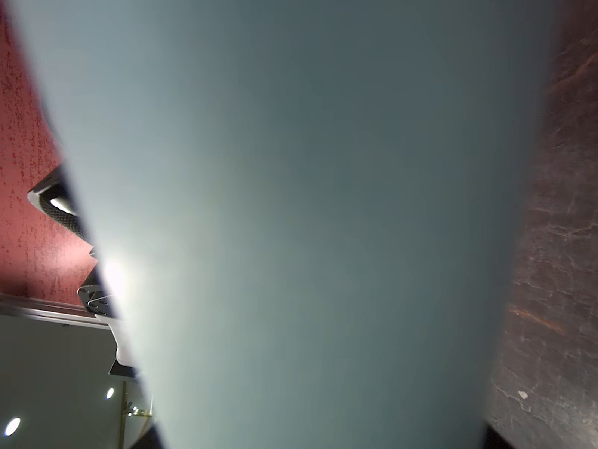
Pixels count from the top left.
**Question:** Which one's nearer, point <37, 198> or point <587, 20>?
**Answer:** point <37, 198>

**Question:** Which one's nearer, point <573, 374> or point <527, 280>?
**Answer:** point <573, 374>

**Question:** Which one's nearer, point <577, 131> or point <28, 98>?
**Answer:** point <577, 131>

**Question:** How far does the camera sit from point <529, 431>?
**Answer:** 9.3 inches

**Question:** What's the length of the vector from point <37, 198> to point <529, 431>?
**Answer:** 17.7 inches

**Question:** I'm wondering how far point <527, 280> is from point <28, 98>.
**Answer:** 37.2 inches

